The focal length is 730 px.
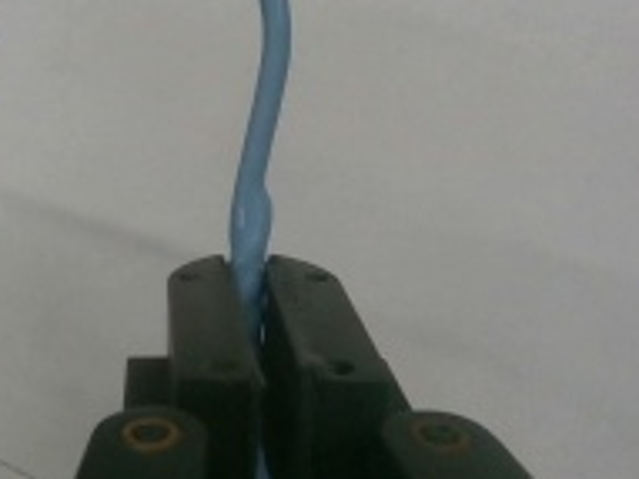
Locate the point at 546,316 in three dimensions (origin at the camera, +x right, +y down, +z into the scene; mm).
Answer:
(51, 18, 180)

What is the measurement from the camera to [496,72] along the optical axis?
0.668 feet

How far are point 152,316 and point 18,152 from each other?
61 mm

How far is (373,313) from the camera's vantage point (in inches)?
6.99

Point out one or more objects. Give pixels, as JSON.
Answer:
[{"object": "hook", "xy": [276, 21]}]

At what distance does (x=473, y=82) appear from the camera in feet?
0.664

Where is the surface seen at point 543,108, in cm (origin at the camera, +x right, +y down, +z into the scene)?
(5.5, -3.3, 20.0)

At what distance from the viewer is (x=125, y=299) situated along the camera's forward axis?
175 millimetres

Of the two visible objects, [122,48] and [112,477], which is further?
[122,48]

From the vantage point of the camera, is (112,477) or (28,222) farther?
(28,222)

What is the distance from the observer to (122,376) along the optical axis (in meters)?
0.168

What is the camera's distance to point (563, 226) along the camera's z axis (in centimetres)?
18.8

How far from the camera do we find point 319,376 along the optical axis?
7.4 centimetres

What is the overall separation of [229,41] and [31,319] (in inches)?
3.67

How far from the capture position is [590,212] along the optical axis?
7.48 inches

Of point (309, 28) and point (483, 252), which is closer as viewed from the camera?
point (483, 252)

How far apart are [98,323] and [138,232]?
25mm
